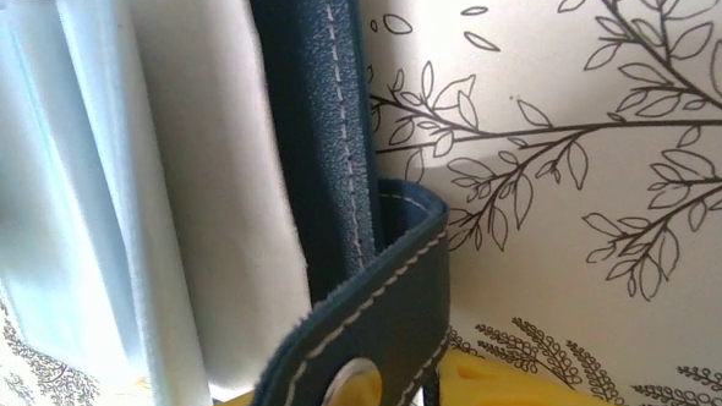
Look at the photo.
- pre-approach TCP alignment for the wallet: Left by 0.01 m; up by 0.03 m.
